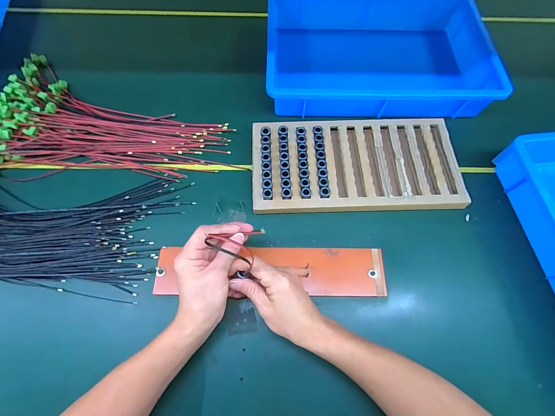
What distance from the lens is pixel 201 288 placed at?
1.105 ft

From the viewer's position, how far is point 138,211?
1.521 ft

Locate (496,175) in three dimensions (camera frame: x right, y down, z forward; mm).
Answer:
(390, -58, 481)

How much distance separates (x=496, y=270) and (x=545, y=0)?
42.42 inches

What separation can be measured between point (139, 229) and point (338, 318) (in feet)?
1.121

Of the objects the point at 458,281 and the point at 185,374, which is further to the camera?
the point at 458,281

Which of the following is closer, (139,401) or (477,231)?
(139,401)

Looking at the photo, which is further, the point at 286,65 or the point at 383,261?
the point at 286,65

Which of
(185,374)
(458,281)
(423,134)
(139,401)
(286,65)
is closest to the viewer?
(139,401)

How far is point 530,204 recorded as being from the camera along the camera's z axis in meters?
0.417

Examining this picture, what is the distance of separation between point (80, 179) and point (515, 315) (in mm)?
729

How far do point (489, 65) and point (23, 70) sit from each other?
890 millimetres

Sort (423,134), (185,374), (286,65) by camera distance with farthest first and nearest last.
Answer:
(286,65) → (423,134) → (185,374)

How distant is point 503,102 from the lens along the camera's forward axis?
60.8 cm

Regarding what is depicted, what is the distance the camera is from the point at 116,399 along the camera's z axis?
309mm

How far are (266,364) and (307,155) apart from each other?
32.9 cm

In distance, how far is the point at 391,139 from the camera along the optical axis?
0.495 meters

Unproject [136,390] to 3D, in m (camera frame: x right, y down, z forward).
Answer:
(-0.156, 0.203, 0.315)

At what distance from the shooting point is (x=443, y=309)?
407 millimetres

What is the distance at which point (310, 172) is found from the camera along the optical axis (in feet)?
1.526

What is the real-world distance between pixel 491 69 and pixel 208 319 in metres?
0.632

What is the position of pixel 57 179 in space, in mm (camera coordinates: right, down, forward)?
(-380, -49, 486)

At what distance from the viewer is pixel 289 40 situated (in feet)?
2.020
